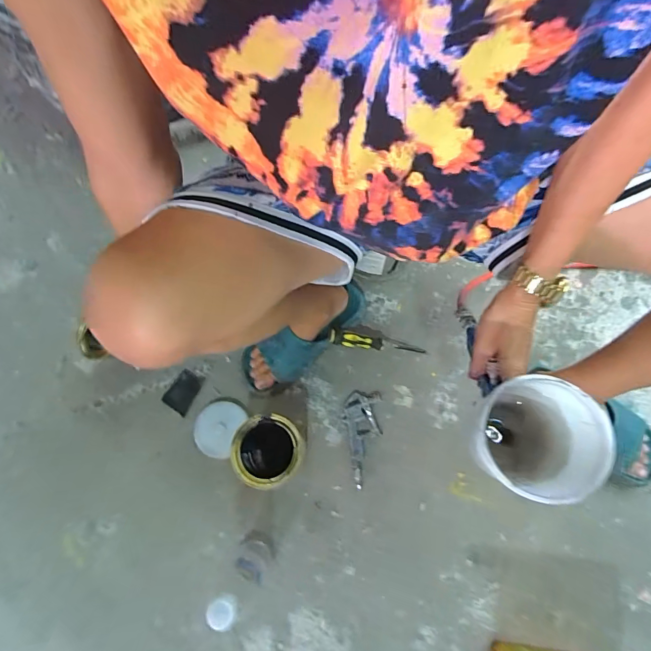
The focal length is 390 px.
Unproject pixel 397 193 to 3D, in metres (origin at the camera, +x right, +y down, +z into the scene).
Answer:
(0.050, -0.092, 0.275)

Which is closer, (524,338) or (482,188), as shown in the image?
(482,188)

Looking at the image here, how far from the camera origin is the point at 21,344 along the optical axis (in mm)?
741

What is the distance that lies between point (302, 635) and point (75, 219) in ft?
2.925

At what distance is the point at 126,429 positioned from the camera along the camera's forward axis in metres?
0.719

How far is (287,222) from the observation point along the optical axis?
36.3 centimetres

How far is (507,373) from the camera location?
0.432 metres

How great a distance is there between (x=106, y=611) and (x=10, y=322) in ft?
1.779

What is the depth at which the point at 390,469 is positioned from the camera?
693 mm

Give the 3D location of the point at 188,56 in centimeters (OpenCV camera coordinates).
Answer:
(-7.4, -14.5, 21.1)

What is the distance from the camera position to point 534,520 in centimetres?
65.3

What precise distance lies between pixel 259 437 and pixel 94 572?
335mm

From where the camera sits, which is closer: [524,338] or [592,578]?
[524,338]

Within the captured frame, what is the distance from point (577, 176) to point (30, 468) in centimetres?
90.8

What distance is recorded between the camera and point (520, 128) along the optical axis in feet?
0.820

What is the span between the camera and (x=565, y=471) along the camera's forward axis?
1.119 feet

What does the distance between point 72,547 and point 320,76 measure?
79.2cm

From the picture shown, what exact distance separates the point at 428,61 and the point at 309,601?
2.415ft

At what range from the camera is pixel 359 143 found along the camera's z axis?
23.2 cm

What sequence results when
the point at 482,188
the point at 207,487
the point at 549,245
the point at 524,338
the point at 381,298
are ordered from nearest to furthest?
the point at 482,188 → the point at 549,245 → the point at 524,338 → the point at 207,487 → the point at 381,298

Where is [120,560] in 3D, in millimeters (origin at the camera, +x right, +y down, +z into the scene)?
(-342, 392, 656)

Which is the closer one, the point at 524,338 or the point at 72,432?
the point at 524,338

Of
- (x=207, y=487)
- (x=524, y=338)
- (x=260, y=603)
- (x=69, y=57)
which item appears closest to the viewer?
(x=69, y=57)
